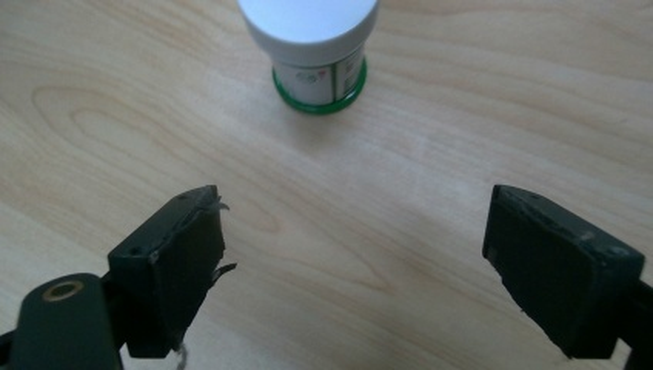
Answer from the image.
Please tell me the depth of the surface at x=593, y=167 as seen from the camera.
129 mm
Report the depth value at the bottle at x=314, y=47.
86 mm
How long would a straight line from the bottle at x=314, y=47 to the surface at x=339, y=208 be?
64 mm
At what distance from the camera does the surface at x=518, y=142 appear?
132 mm
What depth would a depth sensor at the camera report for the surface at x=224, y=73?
142 mm
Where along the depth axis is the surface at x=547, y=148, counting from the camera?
131 mm
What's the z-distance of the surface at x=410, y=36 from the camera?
140 mm
